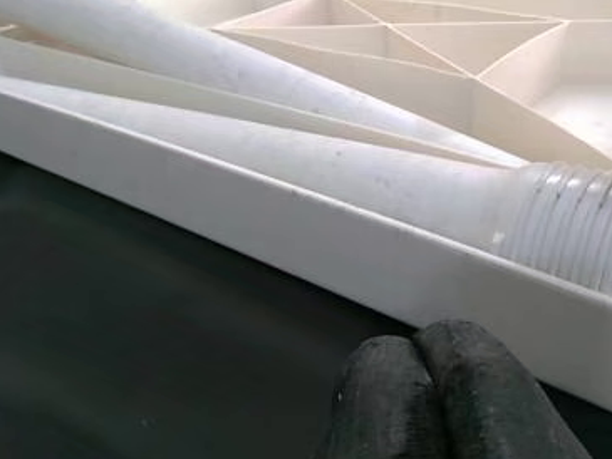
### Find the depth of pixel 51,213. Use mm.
299 millimeters.

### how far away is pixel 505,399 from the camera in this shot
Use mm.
68 millimeters.

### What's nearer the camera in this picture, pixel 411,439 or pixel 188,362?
Pixel 411,439.

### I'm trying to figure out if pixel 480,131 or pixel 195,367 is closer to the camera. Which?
Pixel 195,367.

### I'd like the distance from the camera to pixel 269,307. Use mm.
225 millimeters.

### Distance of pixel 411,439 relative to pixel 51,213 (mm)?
263 millimeters.

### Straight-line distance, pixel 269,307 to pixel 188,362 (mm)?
33 millimeters.

